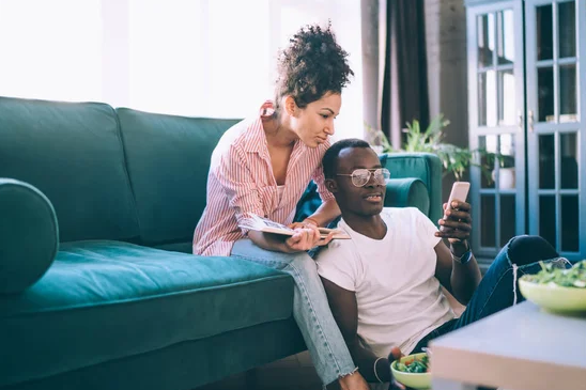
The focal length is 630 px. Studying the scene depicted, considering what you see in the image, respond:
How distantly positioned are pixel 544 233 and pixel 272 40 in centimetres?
205

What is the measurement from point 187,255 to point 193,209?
0.50 m

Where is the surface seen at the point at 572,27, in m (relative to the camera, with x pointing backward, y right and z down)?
(-3.71, 1.65, -0.99)

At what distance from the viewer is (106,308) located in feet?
4.05

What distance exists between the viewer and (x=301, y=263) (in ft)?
5.31

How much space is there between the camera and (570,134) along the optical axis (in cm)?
373

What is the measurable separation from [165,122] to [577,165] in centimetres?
258

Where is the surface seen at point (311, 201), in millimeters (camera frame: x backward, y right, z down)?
(-2170, 64, 22)

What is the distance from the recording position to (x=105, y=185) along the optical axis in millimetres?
1976

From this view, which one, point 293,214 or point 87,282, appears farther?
point 293,214

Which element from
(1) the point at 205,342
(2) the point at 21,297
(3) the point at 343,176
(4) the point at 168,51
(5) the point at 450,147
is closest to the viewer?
(2) the point at 21,297

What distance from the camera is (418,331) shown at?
158 centimetres

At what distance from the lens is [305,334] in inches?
62.9

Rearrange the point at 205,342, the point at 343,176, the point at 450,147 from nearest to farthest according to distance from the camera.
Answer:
the point at 205,342
the point at 343,176
the point at 450,147

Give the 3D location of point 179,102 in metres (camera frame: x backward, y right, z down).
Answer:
(-3.31, -0.60, -0.49)

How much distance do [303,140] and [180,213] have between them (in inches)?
21.9

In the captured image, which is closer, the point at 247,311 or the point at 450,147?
the point at 247,311

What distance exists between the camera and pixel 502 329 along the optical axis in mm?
885

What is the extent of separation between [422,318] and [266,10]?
276 centimetres

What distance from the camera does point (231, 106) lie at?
3.65 meters

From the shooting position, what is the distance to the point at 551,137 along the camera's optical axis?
12.5 ft

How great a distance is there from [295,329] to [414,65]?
121 inches

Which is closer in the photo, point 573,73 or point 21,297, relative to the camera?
point 21,297
